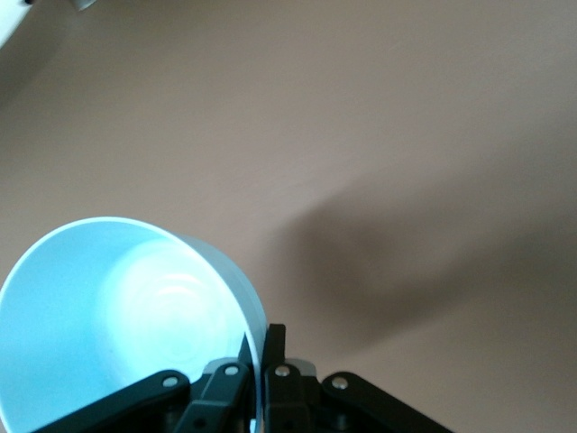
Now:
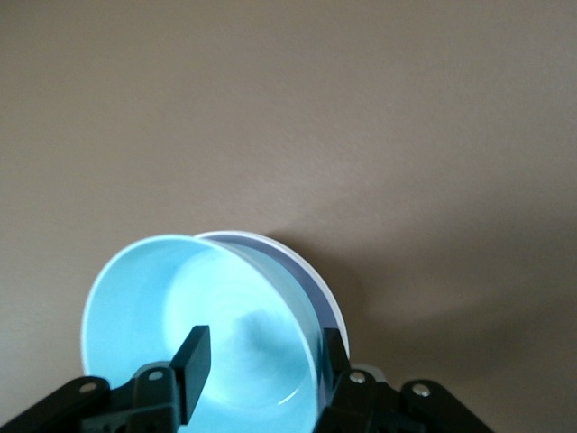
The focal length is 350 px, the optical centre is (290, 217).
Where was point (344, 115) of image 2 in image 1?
[238, 252]
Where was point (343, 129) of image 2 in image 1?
[238, 261]
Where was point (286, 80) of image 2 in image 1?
[199, 228]
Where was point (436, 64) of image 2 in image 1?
[290, 218]
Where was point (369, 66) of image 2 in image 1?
[249, 219]
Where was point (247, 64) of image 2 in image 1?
[173, 217]
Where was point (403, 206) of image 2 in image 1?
[279, 311]
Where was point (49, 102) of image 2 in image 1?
hidden
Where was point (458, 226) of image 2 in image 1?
[313, 324]
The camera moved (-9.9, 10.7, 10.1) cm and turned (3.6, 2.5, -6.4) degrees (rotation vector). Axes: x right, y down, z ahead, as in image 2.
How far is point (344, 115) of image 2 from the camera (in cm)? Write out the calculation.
In image 1: (238, 252)
Lens distortion: small
Without the rotation = (238, 252) rotated by (-3.6, -2.5, 6.4) degrees = (217, 268)
Parallax in y = 268 - 115 = 153 px
Pixels from centre = 268 - 217 = 51 px
Depth = (focal length * move down - pixels from centre * move ahead) / parallax = (350 * 10.7 - 51 * 10.1) / 153 = (3745 - 515.1) / 153 = 3229.9 / 153 = 21.1 cm
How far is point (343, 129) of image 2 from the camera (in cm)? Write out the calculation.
In image 1: (238, 261)
Lens distortion: small
Without the rotation = (238, 261) rotated by (-3.6, -2.5, 6.4) degrees = (216, 277)
Parallax in y = 277 - 129 = 148 px
Pixels from centre = 277 - 217 = 60 px
Depth = (focal length * move down - pixels from centre * move ahead) / parallax = (350 * 10.7 - 60 * 10.1) / 148 = (3745 - 606) / 148 = 3139 / 148 = 21.2 cm
